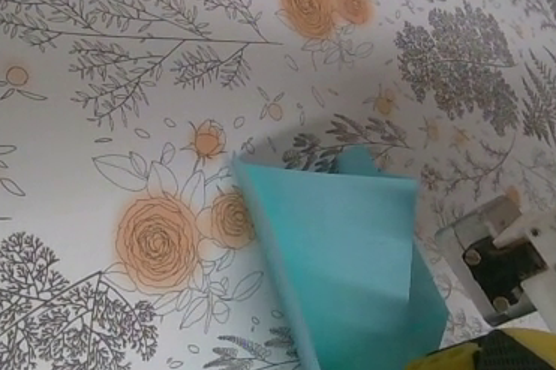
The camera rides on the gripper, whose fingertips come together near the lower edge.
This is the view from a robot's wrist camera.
Input: how far ahead of the gripper tips is the paper at (x=339, y=256) along its axis
In inches, please. A rough figure will do. Number only.
Output: 6
Input: Should the hand be moved left or right to match up with the paper at (x=339, y=256)?
Output: right
